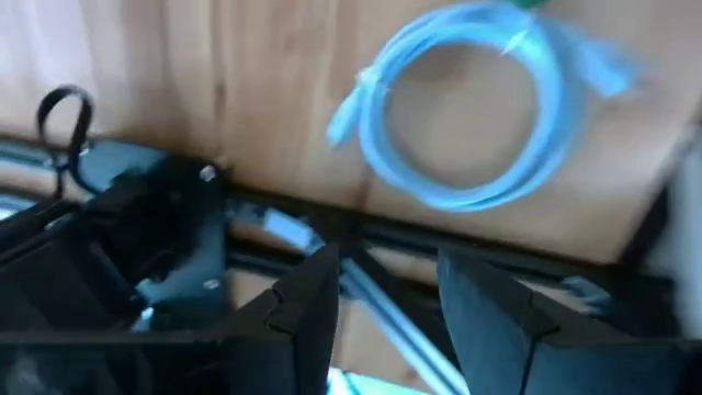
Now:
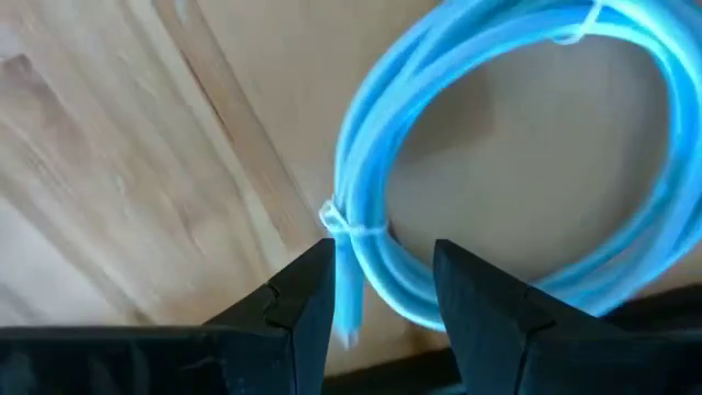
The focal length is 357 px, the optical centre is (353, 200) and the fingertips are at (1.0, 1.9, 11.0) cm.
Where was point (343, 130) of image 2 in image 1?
[396, 35]
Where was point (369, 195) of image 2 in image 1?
[389, 71]
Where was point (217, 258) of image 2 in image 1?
[288, 75]
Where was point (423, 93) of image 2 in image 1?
[433, 38]
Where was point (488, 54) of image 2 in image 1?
[469, 39]
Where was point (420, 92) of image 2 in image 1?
[432, 37]
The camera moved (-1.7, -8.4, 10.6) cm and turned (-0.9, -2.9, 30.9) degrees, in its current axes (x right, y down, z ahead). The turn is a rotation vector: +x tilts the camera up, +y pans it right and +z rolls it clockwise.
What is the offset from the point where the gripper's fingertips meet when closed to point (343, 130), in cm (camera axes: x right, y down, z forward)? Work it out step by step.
Same point in image 1: (396, 35)
Lens distortion: small
Corrected for the turn = (396, 35) rotated by (0.9, 2.9, -30.9) degrees = (321, 25)
Shift in y = 25 - 130 = -105 px
Pixels from centre = 25 - 200 = -175 px
Depth = (focal length × move down - pixels from centre × move ahead) / shift = (357 × (-8.4) - (-175) × 10.6) / (-105) = (-2998.8 - (-1855)) / (-105) = -1143.8 / (-105) = 10.9 cm
Right of the camera = (x - centre x) × depth / focal length = (343 - 353) × 10.9 / 357 = -0.3 cm
Down from the camera = (y - centre y) × depth / focal length = (130 - 200) × 10.9 / 357 = -2.1 cm
Offset = (right, down, depth) - fingertips = (-0.3, -2.1, 10.9) - (1.0, 1.9, 11.0) = (-1.3, -4.0, -0.1) cm
Between the fingers? no
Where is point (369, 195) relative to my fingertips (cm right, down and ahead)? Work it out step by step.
Same point in image 1: (389, 71)
Lens distortion: small
Corrected for the turn = (389, 71) rotated by (0.9, 2.9, -30.9) degrees = (333, 60)
Shift in y = 60 - 195 = -135 px
Pixels from centre = 60 - 200 = -140 px
Depth = (focal length × move down - pixels from centre × move ahead) / shift = (357 × (-8.4) - (-140) × 10.6) / (-135) = (-2998.8 - (-1484)) / (-135) = -1514.8 / (-135) = 11.2 cm
Right of the camera = (x - centre x) × depth / focal length = (369 - 353) × 11.2 / 357 = 0.5 cm
Down from the camera = (y - centre y) × depth / focal length = (195 - 200) × 11.2 / 357 = -0.2 cm
Offset = (right, down, depth) - fingertips = (0.5, -0.2, 11.2) - (1.0, 1.9, 11.0) = (-0.5, -2.1, 0.2) cm
Between the fingers? no
